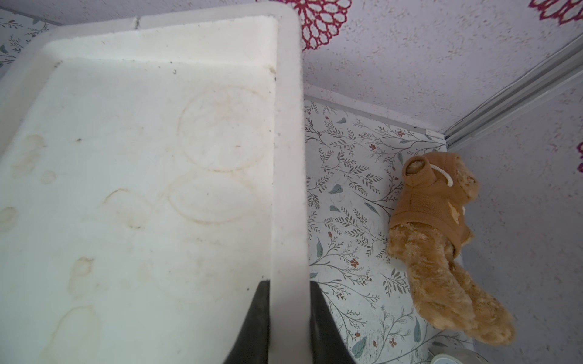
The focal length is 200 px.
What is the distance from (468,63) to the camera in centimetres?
39.4

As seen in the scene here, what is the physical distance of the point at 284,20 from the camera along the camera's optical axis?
0.125 meters

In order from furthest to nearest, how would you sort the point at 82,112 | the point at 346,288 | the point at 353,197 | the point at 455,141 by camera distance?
the point at 455,141 > the point at 353,197 > the point at 346,288 > the point at 82,112

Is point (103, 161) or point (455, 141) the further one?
point (455, 141)

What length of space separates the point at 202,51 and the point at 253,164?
8.6 centimetres

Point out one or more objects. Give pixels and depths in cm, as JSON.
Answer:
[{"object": "brown teddy bear", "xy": [441, 236], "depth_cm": 32.3}, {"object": "white cabinet", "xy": [142, 157], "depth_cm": 12.8}]

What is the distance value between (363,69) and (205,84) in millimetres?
410

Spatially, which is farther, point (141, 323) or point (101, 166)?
point (101, 166)

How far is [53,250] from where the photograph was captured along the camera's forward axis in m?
0.112

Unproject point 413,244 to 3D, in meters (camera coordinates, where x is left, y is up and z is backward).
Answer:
(-0.196, -0.098, -0.321)

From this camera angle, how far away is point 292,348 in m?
0.069

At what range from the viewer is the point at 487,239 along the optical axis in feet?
1.399

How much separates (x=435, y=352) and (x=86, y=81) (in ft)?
1.833

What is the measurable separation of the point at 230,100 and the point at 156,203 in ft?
0.250

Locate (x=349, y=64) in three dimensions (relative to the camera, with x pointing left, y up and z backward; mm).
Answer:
(-132, 231, -443)

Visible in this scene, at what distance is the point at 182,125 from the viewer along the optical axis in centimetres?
13.4

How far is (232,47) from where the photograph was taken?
0.140m

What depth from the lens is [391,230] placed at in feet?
1.223
